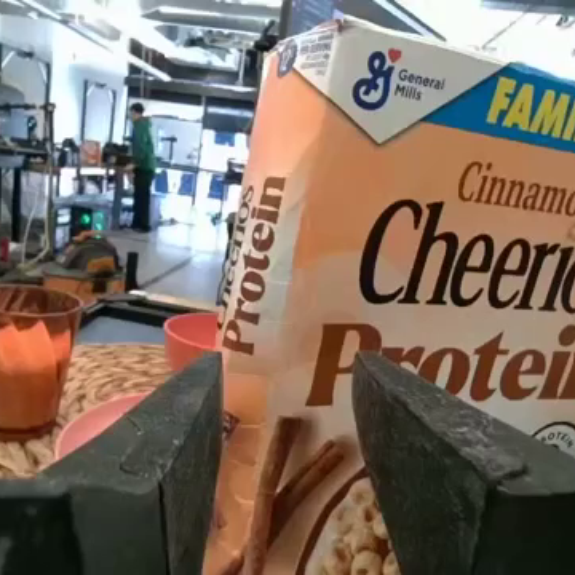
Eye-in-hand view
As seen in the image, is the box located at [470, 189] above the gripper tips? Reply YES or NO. YES
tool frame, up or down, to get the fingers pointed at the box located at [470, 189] up
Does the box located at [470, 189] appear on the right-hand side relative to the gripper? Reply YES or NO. YES
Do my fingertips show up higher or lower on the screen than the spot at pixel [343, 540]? higher
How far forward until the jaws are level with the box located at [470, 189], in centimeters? 10.0 cm
